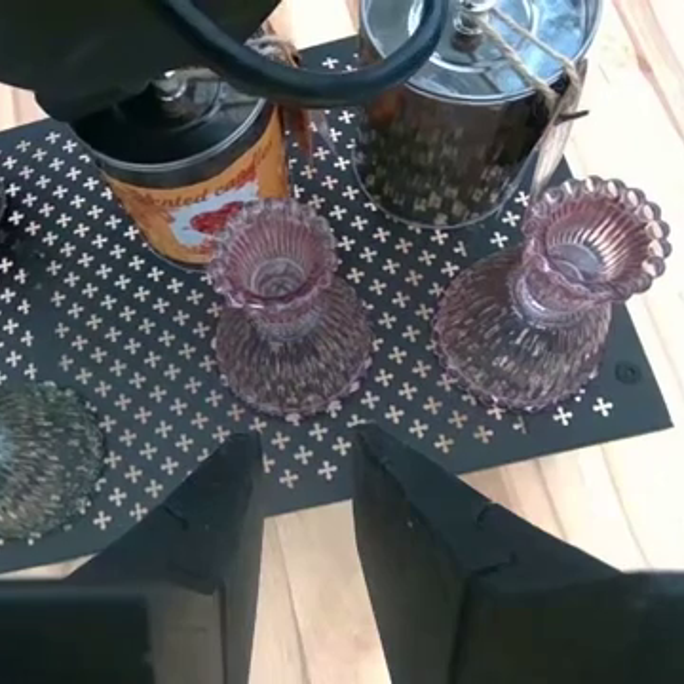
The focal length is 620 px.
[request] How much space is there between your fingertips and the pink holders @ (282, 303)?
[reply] The fingertips are 0.08 metres from the pink holders @ (282, 303).
